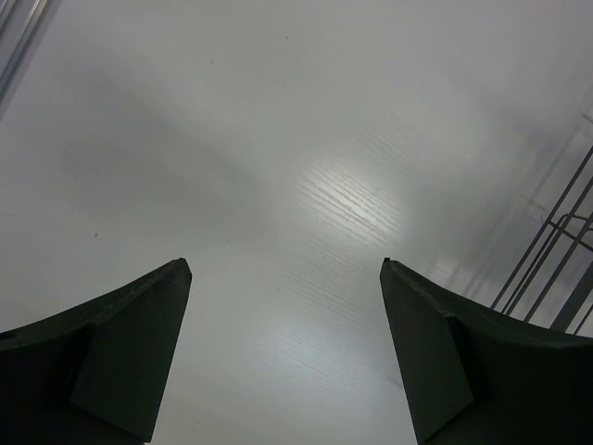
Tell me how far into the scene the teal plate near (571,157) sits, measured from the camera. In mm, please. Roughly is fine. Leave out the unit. teal plate not found
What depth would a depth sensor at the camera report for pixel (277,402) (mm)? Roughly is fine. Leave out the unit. 361
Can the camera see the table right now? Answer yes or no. yes
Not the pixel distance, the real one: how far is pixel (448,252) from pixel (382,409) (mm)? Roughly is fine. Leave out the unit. 178
